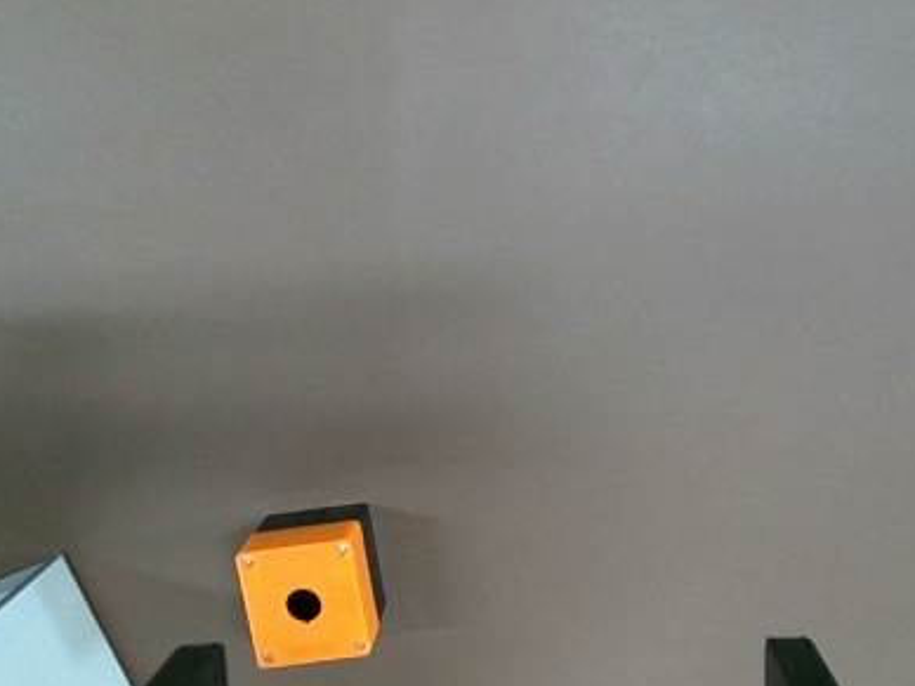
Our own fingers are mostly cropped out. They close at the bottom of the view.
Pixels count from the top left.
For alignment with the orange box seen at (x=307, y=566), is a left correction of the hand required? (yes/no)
Yes
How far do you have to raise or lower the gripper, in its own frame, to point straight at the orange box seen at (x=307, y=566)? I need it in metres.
0.136 m down
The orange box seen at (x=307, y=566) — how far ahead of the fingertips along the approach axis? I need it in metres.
0.385 m
